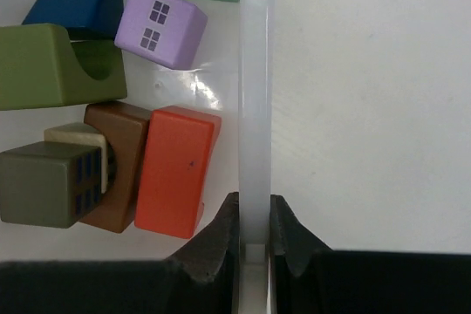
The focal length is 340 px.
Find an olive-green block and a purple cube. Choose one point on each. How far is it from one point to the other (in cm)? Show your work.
Olive-green block: at (32, 67), depth ≈ 14.9 cm
Purple cube: at (162, 25), depth ≈ 16.9 cm
Offset in the image plane ≈ 5.8 cm
Depth offset = 16.9 − 14.9 = 2.0 cm
Distance = √(offset in the image plane² + depth offset²) = √(5.8² + 2.0²) = 6.1 cm
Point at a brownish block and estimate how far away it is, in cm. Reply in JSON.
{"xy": [122, 121], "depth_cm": 17.8}
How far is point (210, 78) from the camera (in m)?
0.21
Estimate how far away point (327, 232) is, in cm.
26.5
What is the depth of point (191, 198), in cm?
18.4
